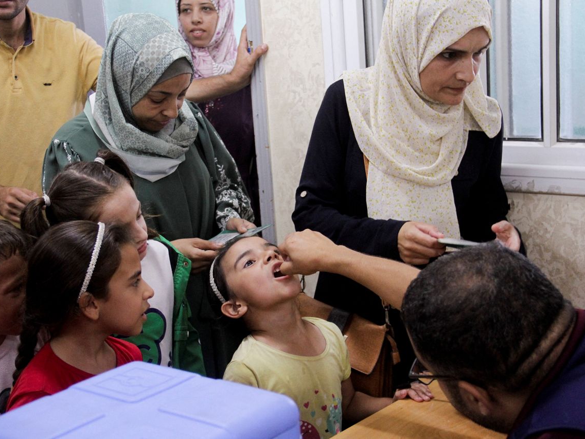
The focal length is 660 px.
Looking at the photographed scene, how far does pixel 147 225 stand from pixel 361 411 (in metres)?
0.90

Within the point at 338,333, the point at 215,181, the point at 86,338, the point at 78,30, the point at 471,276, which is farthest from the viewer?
the point at 78,30

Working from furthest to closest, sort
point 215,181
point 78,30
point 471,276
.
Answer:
1. point 78,30
2. point 215,181
3. point 471,276

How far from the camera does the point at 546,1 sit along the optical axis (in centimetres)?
223

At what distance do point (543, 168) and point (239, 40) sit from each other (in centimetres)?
153

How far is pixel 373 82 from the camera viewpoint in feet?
7.22

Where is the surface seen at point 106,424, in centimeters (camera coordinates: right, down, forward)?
(-19, 21, 68)

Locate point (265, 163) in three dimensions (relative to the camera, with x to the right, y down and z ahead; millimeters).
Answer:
(-126, -261, 3099)

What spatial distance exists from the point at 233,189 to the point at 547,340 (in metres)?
1.50

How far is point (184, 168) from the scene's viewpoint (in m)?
2.27

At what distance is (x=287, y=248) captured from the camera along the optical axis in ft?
6.24

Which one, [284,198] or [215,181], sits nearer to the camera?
[215,181]

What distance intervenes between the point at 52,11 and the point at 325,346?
2455 mm

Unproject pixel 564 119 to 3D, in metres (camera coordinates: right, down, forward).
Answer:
(0.95, -0.35, 2.32)

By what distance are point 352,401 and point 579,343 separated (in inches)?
41.2

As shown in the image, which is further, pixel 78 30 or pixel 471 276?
pixel 78 30

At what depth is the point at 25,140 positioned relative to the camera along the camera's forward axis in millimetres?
2615

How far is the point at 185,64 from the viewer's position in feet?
7.06

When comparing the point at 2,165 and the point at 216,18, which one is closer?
the point at 2,165

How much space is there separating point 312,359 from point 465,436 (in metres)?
0.59

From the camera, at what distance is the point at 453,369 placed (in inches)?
44.7

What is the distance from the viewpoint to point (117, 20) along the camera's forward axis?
224 cm

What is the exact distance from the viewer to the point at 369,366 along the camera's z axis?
1979mm
